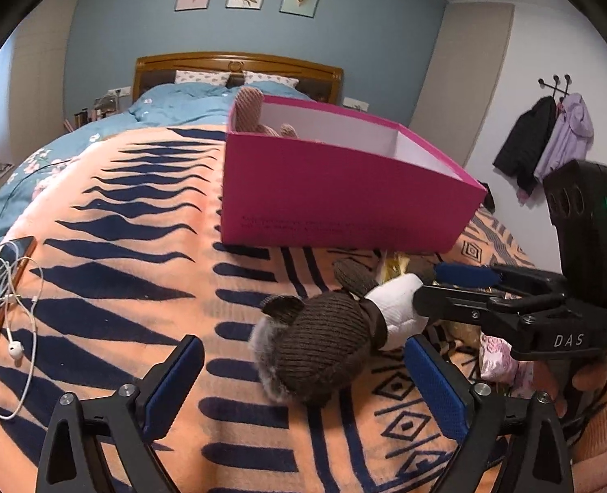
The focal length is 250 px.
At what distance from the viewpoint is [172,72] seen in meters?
1.442

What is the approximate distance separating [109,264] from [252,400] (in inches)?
6.46

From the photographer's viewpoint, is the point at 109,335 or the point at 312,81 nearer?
the point at 109,335

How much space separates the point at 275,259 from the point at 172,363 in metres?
0.153

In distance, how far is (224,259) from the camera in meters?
0.210

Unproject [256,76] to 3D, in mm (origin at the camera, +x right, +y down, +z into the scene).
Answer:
(-354, -1311, 1578)

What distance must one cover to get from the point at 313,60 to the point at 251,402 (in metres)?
2.320

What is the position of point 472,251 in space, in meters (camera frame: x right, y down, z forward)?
(0.264, 0.003, 0.330)

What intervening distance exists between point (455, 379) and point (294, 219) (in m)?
0.180

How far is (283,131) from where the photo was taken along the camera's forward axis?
0.285m

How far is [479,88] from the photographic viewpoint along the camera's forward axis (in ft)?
4.278

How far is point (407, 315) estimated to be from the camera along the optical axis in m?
0.136

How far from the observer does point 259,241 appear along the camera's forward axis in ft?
0.758

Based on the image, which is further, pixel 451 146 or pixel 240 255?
pixel 451 146

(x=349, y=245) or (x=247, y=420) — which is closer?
(x=247, y=420)

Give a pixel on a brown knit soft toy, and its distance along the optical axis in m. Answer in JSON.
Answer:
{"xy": [315, 353], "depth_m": 0.114}

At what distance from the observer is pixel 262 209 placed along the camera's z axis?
20.8 cm

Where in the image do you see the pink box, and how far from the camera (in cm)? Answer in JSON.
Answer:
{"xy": [343, 195], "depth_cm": 21.3}

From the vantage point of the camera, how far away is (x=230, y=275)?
19.8 centimetres
